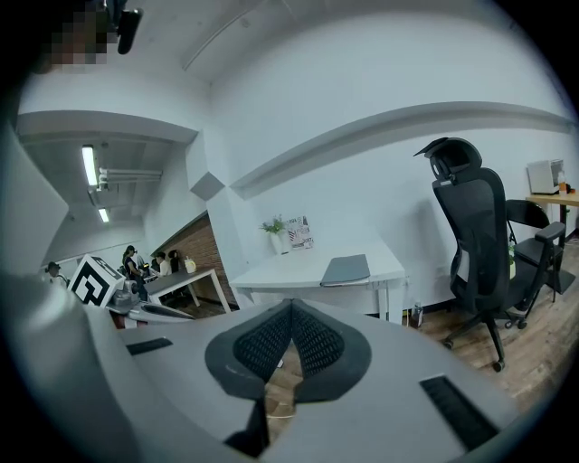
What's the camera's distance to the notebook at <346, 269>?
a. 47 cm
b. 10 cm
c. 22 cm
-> a. 47 cm
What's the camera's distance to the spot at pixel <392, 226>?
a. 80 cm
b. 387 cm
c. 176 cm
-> a. 80 cm
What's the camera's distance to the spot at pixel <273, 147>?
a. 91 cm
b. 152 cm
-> a. 91 cm
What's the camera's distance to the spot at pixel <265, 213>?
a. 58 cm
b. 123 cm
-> b. 123 cm
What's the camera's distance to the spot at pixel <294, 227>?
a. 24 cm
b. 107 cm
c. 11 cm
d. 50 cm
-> b. 107 cm
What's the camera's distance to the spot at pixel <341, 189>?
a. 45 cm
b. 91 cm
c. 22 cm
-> b. 91 cm
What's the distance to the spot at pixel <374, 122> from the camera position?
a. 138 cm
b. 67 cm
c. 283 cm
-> b. 67 cm
